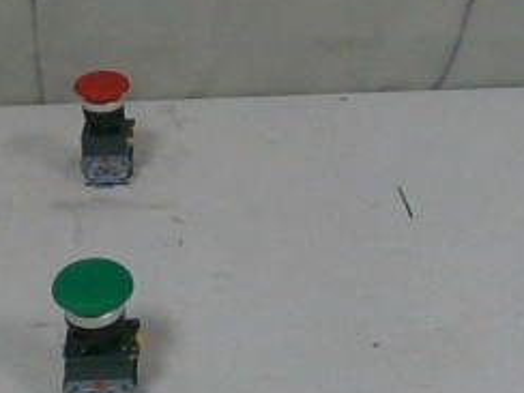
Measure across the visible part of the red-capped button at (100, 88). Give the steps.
Actual span ≈ 3.6 cm
Edge pixels: (74, 88), (127, 88)
Span in the image = 127 - 74 = 53 px
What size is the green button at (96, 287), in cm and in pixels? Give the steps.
Actual span ≈ 3.7 cm
Edge pixels: (52, 287), (132, 287)
Span in the image = 132 - 52 = 80 px
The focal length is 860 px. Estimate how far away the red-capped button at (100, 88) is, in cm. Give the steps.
Depth = focal length × actual span / span in the image = 860 × 3.6 / 53 = 58.4 cm
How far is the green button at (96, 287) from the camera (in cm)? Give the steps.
Depth = focal length × actual span / span in the image = 860 × 3.7 / 80 = 39.8 cm
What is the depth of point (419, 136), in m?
0.66
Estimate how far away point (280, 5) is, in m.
0.66
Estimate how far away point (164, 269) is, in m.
0.53
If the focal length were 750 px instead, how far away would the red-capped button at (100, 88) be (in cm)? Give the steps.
Depth = focal length × actual span / span in the image = 750 × 3.6 / 53 = 50.9 cm
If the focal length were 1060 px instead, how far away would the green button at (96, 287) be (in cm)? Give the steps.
Depth = focal length × actual span / span in the image = 1060 × 3.7 / 80 = 49.0 cm
